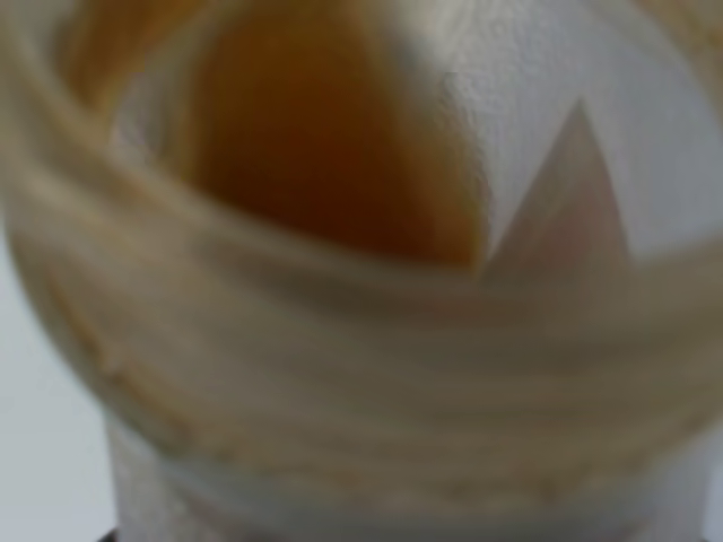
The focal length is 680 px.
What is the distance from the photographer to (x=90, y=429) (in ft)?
1.021
